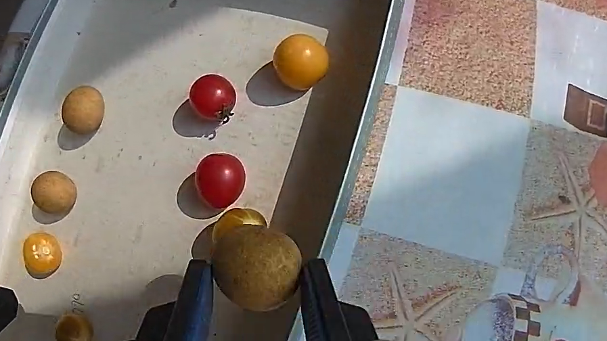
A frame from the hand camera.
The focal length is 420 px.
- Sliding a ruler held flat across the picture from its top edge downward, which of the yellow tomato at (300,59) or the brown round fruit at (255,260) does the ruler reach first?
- the yellow tomato
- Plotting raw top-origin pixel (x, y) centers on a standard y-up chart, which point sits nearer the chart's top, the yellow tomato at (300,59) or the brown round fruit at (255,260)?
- the brown round fruit
